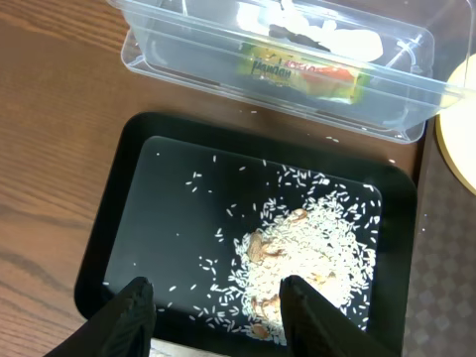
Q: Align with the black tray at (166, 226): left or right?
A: left
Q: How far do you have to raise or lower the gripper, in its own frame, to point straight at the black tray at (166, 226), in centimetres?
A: 11 cm down
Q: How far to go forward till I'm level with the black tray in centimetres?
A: approximately 19 cm
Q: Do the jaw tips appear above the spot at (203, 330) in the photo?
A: yes
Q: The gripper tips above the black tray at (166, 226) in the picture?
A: no
